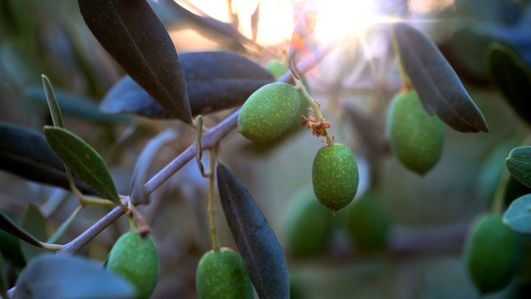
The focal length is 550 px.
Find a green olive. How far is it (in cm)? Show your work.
Location: (414, 133)
Opposite edges: (401, 95), (427, 170)
Span in pixels = √((427 - 401)² + (170 - 95)²) = 79 px
Physical span ≈ 2.3 cm
Depth = focal length × physical span / span in pixels = 550 × 2.3 / 79 = 16.0 cm
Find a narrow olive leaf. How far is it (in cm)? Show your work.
Location: (202, 86)
Opposite edges: (99, 107), (268, 72)
Span in pixels = √((268 - 99)² + (107 - 72)²) = 173 px
Physical span ≈ 5.0 cm
Depth = focal length × physical span / span in pixels = 550 × 5.0 / 173 = 15.9 cm
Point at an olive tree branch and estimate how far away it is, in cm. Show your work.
Location: (185, 158)
Opposite edges: (57, 254), (338, 41)
Span in pixels = √((338 - 57)² + (254 - 41)²) = 353 px
Physical span ≈ 8.6 cm
Depth = focal length × physical span / span in pixels = 550 × 8.6 / 353 = 13.4 cm
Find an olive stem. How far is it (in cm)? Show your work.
Location: (212, 199)
Opposite edges: (211, 148), (214, 250)
Span in pixels = √((214 - 211)² + (250 - 148)²) = 102 px
Physical span ≈ 2.6 cm
Depth = focal length × physical span / span in pixels = 550 × 2.6 / 102 = 14.0 cm
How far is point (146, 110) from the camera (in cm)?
15.8
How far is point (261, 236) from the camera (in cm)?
13.2
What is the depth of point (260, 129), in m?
0.122
